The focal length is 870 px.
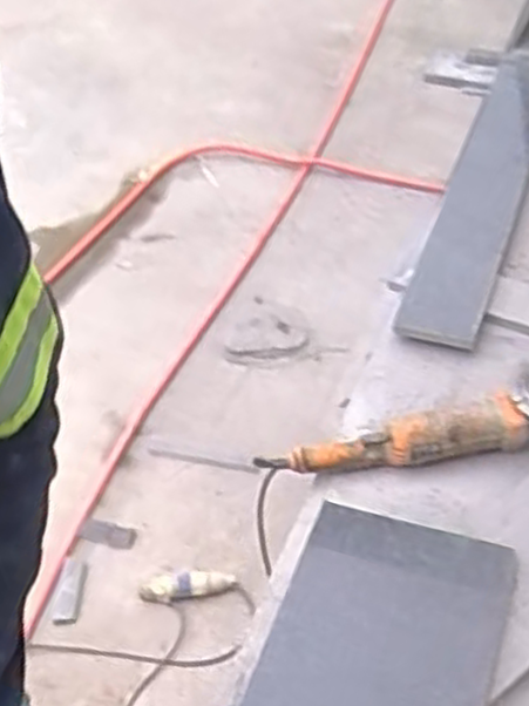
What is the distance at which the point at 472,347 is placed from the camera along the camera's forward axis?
1.275 metres

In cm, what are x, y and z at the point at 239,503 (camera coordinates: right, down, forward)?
(-5.7, 35.3, 202.3)

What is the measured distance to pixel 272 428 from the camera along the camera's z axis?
2.210m

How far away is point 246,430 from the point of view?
2.222 m

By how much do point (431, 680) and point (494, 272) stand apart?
761 millimetres

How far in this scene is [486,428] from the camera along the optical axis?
109.8cm

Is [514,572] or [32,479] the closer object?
[32,479]

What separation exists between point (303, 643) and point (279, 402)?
1.415 meters

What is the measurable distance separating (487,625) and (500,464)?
0.840ft

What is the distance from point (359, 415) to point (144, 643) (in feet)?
2.766

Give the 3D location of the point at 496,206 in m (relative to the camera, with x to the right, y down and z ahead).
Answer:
(0.413, -0.254, 1.567)

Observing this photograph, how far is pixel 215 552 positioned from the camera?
1930mm

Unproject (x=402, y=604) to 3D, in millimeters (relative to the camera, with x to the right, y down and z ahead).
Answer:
(154, 281, 939)

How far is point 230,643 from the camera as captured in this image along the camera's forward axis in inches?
69.19

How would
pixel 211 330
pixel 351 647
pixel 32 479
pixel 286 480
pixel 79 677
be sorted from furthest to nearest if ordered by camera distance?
pixel 211 330 > pixel 286 480 > pixel 79 677 > pixel 351 647 > pixel 32 479

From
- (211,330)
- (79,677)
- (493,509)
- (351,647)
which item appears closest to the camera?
(351,647)

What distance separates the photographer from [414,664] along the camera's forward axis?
2.932 ft

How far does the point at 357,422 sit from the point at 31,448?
2.809ft

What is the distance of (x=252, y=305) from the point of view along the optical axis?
2624 mm

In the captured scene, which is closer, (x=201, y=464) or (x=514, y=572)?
(x=514, y=572)

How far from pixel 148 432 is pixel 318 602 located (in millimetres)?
1337

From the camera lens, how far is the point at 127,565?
6.344 ft

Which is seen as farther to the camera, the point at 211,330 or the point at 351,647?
the point at 211,330
